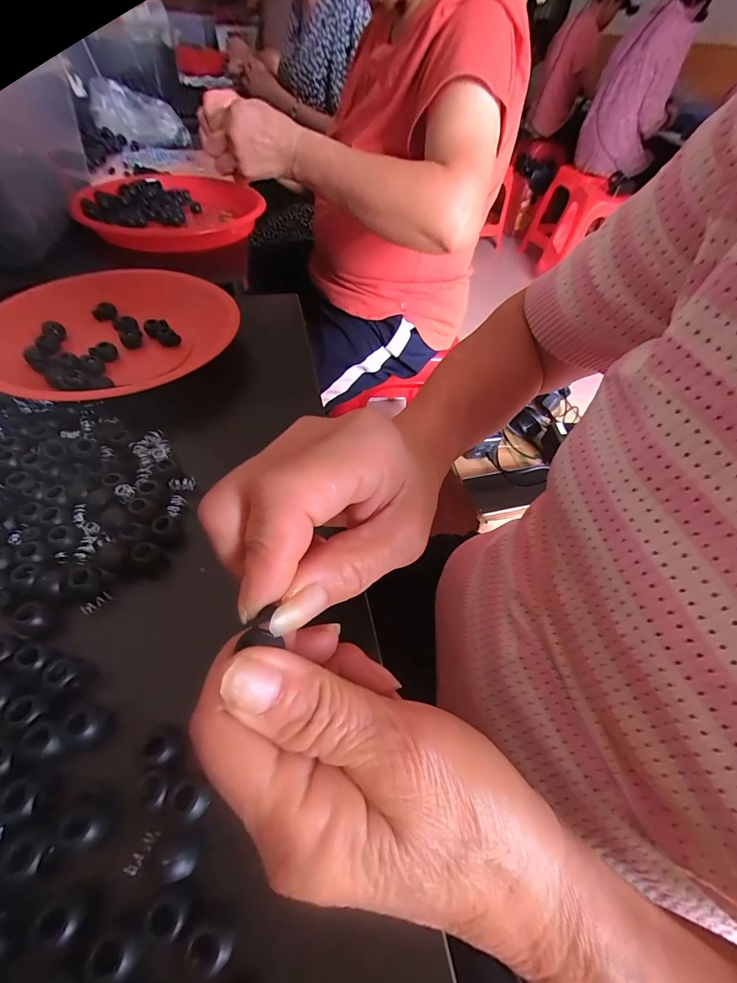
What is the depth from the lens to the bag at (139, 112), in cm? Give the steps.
Edges: (88, 98), (190, 140)
Physical size parallel to the image plane ≈ 24.1 cm
Apparent size = sqrt((190 - 88)^2 + (140 - 98)^2) = 110 px
Focal length ≈ 380 px
Depth = focal length * physical size / apparent size = 380 * 24.1 / 110 = 83.3 cm
